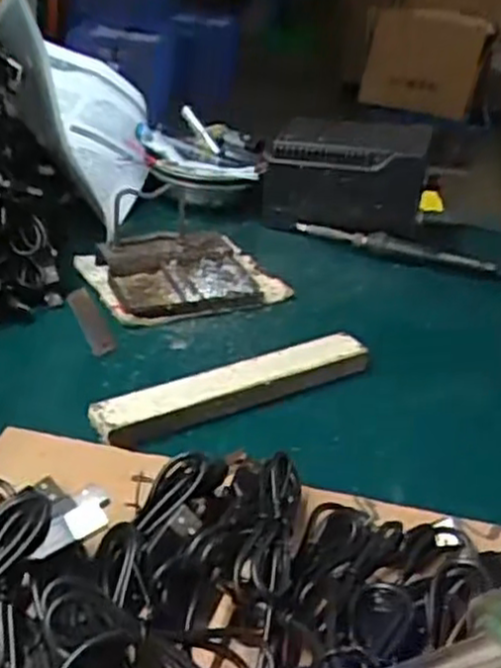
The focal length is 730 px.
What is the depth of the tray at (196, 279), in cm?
59.4
